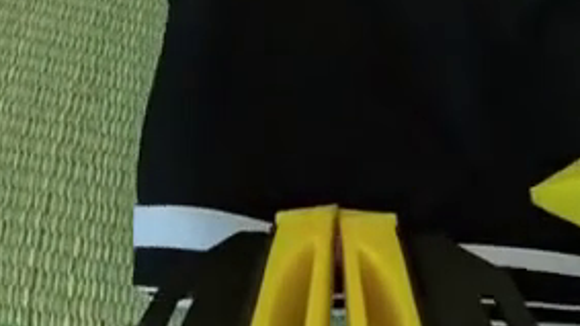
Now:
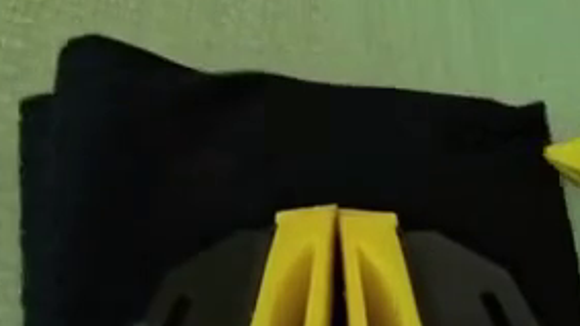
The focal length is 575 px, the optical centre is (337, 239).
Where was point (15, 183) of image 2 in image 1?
out of view
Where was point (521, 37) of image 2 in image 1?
out of view
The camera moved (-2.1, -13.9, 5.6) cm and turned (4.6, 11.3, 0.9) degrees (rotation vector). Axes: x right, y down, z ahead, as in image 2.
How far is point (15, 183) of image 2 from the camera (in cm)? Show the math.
In image 1: out of view, so can't triangulate
Depth ≈ 24.4 cm
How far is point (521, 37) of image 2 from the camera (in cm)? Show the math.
In image 1: out of view, so can't triangulate
Depth ≈ 55.5 cm
